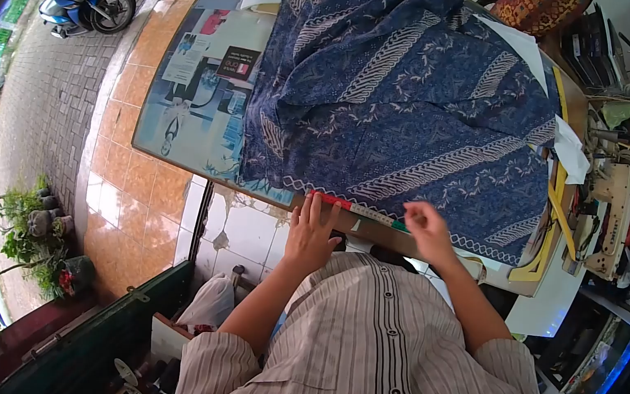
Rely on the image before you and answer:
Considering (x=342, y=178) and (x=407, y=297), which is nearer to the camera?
(x=407, y=297)

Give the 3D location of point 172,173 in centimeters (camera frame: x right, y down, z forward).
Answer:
(-94.3, -16.3, 147.1)

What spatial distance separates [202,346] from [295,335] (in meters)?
0.139

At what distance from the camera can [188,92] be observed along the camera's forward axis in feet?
1.773

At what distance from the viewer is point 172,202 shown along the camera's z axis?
1469 mm

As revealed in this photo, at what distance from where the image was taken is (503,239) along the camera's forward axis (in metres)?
0.507

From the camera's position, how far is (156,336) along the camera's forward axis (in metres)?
0.694

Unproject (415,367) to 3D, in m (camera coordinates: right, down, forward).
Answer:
(0.114, 0.197, 0.226)

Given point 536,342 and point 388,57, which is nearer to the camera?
point 388,57

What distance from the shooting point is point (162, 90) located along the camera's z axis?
54.6 centimetres

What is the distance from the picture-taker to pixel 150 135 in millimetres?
560

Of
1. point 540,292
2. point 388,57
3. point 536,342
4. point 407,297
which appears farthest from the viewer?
point 536,342

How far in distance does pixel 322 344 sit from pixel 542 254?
28.00 inches

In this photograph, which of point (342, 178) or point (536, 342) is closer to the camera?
point (342, 178)

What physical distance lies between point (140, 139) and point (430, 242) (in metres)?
0.742

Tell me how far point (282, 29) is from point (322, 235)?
0.456m

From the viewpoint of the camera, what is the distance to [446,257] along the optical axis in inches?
14.81

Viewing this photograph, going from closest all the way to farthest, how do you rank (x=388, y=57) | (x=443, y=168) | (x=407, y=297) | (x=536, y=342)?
(x=407, y=297) < (x=388, y=57) < (x=443, y=168) < (x=536, y=342)

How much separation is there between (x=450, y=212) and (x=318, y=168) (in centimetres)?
31.4

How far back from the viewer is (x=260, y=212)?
1413mm

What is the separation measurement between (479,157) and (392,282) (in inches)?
14.61

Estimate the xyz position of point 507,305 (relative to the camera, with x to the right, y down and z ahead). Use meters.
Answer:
(0.666, 0.374, 0.628)

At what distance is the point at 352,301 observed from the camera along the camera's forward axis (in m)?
0.331
